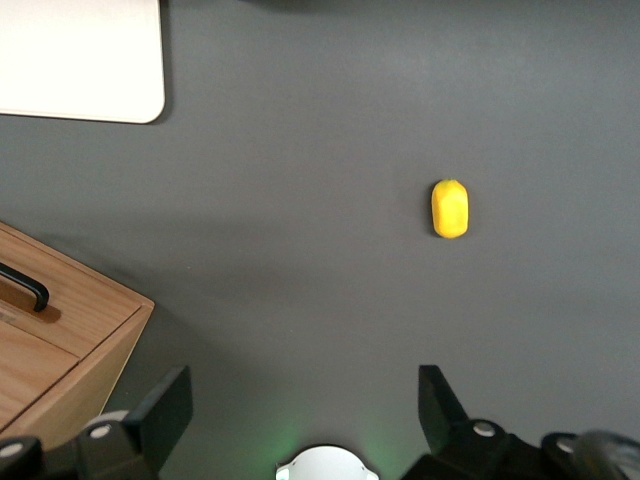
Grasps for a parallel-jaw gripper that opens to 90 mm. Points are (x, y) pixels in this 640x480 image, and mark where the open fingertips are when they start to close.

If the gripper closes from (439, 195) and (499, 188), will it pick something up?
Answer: No

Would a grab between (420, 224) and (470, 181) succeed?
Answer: Yes

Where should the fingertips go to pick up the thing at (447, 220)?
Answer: [[416, 210], [475, 203]]

